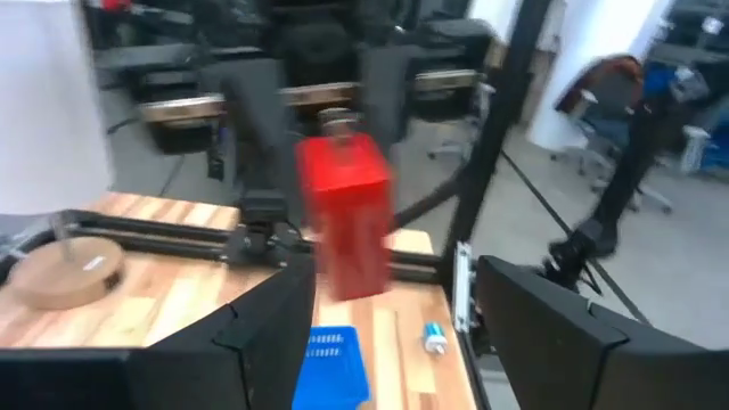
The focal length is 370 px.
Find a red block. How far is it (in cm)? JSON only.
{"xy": [345, 169], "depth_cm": 13.4}
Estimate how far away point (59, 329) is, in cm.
51.9
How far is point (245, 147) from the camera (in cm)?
18.9
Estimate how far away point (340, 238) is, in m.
0.137
